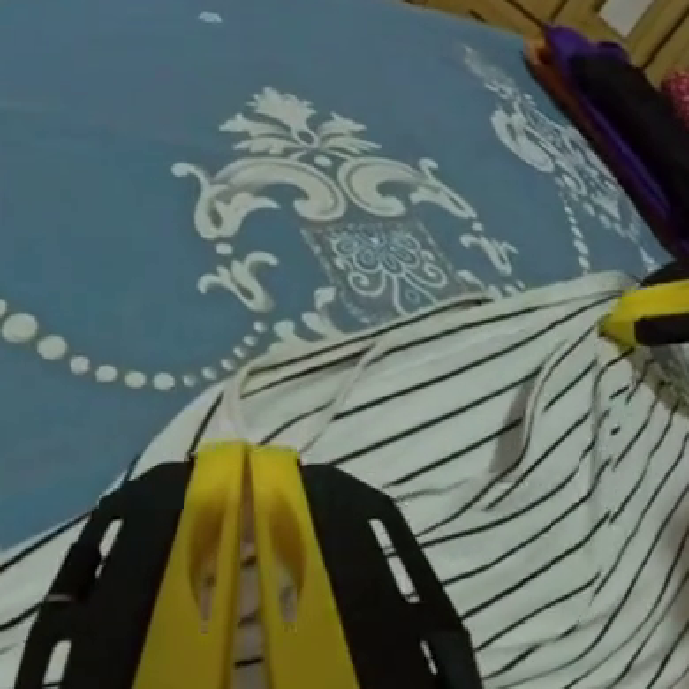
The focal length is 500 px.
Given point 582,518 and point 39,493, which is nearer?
point 39,493

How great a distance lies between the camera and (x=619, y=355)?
20.11 inches

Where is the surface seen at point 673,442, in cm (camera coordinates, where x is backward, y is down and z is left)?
(-48.6, 8.4, -36.4)

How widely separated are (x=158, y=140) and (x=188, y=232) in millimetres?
120

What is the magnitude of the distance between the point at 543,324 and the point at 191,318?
0.33 metres

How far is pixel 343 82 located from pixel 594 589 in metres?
0.61

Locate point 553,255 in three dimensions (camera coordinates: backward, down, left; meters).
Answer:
(-0.598, -0.116, -0.255)

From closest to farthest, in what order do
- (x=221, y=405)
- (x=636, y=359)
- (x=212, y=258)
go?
(x=221, y=405), (x=212, y=258), (x=636, y=359)

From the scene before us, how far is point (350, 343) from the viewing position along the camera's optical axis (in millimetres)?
392

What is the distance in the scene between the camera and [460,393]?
396mm

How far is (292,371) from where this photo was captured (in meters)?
0.36

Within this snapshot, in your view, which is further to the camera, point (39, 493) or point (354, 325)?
point (354, 325)

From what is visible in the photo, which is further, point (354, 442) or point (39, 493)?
point (354, 442)

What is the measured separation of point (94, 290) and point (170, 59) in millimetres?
340

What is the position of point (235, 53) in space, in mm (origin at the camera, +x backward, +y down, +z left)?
(-564, -361, 114)

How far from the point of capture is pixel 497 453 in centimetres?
37.9

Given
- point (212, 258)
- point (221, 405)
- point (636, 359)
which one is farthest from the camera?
point (636, 359)

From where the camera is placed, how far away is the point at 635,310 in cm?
49.9

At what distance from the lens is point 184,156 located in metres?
0.44

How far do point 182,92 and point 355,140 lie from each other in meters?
0.19

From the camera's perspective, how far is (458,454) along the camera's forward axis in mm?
361

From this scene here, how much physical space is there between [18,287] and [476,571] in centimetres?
38.4

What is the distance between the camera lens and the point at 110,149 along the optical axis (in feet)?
1.36
